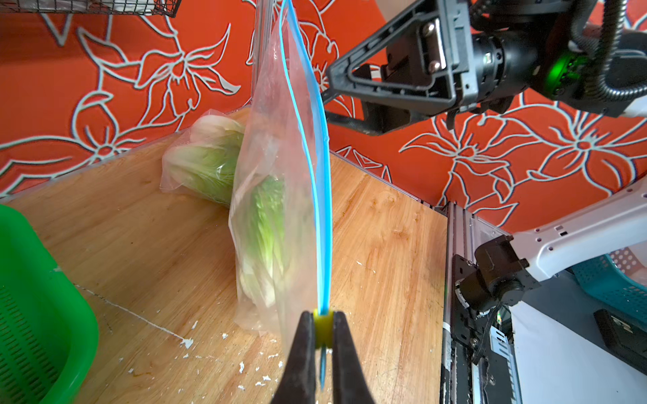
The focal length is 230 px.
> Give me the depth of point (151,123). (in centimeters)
52.8cm
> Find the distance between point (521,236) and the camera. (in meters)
0.379m
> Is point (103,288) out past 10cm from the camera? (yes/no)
yes
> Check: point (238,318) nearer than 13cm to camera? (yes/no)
no
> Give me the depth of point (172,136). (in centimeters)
56.3cm
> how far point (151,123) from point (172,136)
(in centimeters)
4.7cm
